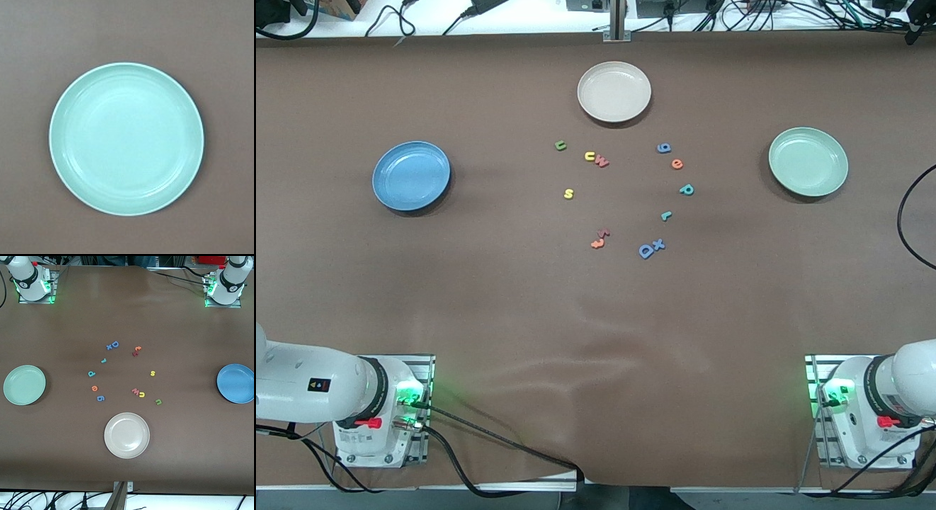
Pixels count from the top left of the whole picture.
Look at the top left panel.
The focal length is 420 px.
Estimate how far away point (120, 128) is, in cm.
55.4
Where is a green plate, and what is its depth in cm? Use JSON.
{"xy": [127, 137], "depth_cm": 55.6}
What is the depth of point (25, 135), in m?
0.566
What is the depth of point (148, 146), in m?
0.557
